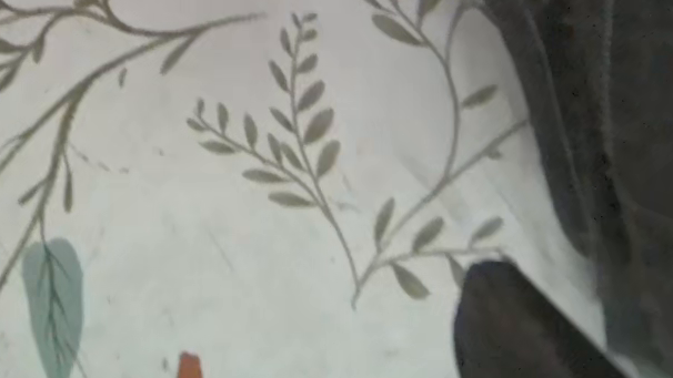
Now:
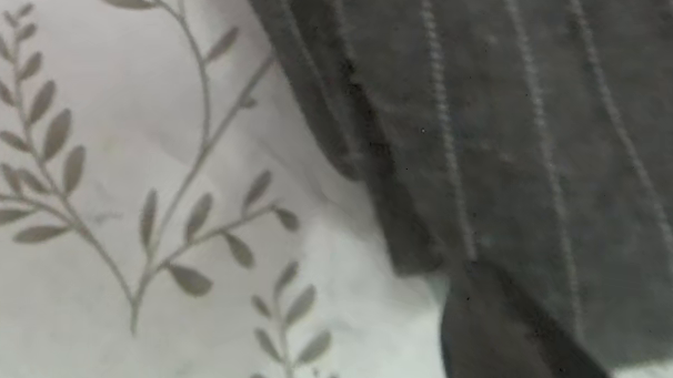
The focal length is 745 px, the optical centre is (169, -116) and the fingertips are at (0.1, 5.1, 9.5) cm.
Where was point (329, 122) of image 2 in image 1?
[571, 198]
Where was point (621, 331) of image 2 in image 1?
out of view
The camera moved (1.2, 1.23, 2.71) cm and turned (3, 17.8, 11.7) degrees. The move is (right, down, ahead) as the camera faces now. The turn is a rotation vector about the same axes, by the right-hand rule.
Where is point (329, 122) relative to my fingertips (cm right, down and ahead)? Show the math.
Match in image 1: (571, 198)
Lens distortion: small, but non-square pixels can throw off triangulation
Depth by eye: about 11.6 cm
Right of the camera: about 2.5 cm
Down from the camera: about 3.5 cm
From the fingertips = (right, down, depth) - fingertips = (2.5, 3.5, 11.6) - (0.1, 5.1, 9.5) = (2.4, -1.6, 2.1) cm
If I closed now, would that point be between the fingertips? no
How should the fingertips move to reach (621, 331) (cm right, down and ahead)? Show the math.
Match in image 1: out of view, so can't triangulate
Depth by eye: about 9.7 cm
Right of the camera: about 5.9 cm
Down from the camera: about 5.5 cm
From the fingertips = (right, down, depth) - fingertips = (5.9, 5.5, 9.7) - (0.1, 5.1, 9.5) = (5.8, 0.4, 0.2) cm
If I closed now, would that point be between the fingertips? no
